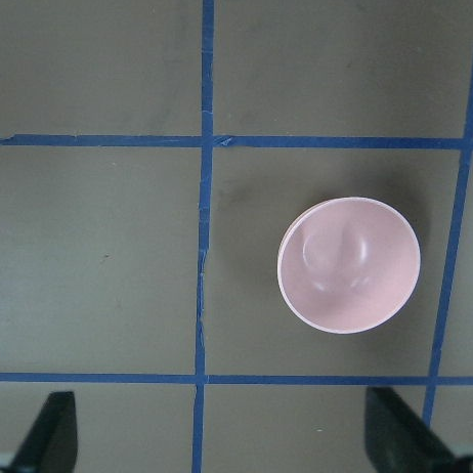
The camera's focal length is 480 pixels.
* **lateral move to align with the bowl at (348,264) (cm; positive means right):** 14.2
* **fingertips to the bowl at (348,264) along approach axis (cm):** 29.1
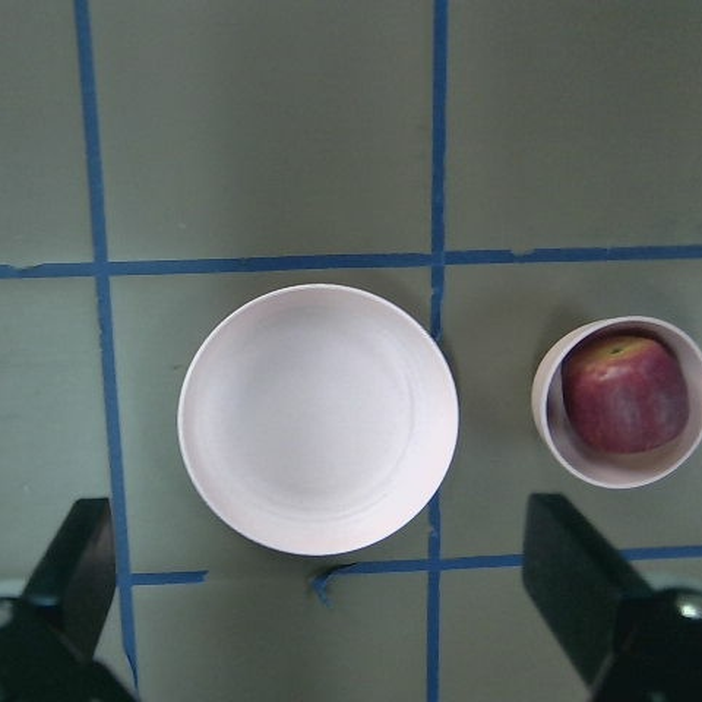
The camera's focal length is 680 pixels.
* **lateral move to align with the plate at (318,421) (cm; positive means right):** 1.8
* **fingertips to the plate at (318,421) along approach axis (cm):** 33.6
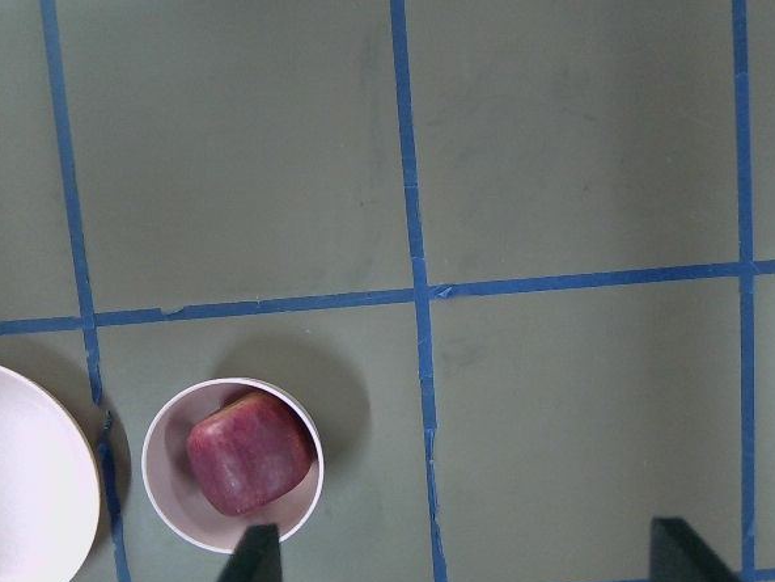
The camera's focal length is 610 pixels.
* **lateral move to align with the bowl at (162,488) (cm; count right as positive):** -18.4
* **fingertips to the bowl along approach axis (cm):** 23.6
